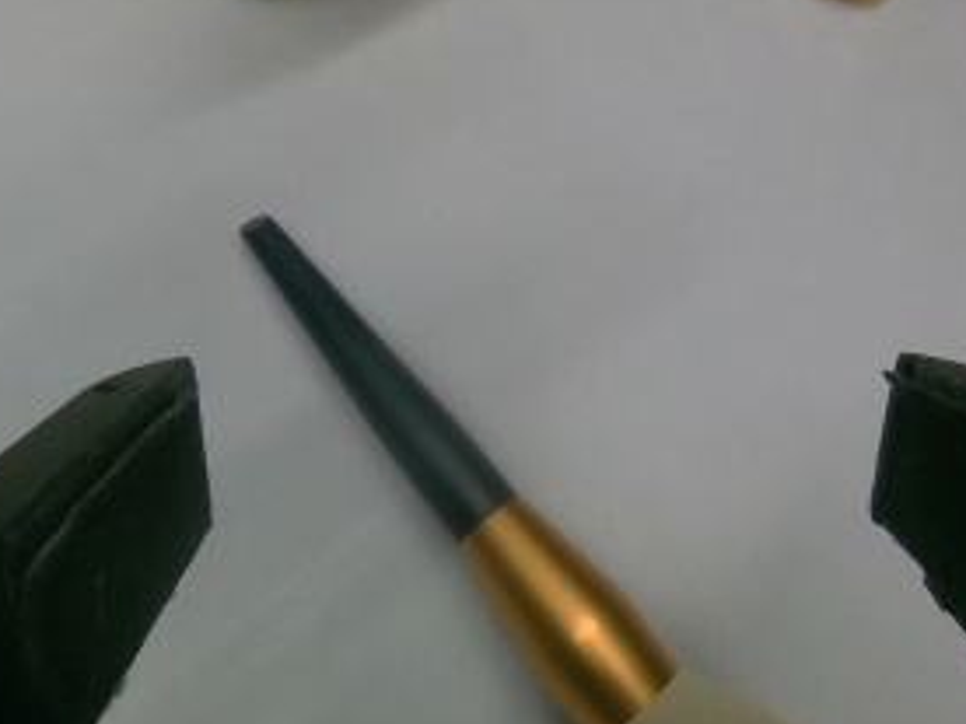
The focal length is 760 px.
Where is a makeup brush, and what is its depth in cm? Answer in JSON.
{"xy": [649, 711], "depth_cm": 13.9}
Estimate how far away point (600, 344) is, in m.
0.197
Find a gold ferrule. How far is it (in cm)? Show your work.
Position in the image: (596, 655)
Endpoints: (490, 515), (637, 711)
Apparent size = √((637 − 490)² + (711 − 515)²) = 245 px
Real size ≈ 4.6 cm
Depth = focal length × real size ÷ apparent size = 760 × 4.6 ÷ 245 = 14.3 cm
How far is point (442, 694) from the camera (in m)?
0.162
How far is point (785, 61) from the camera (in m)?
0.240
